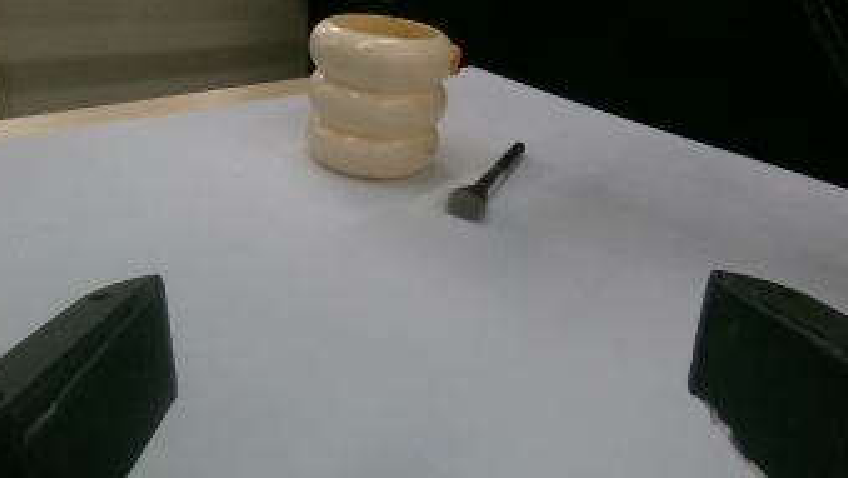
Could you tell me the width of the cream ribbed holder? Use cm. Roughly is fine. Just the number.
10
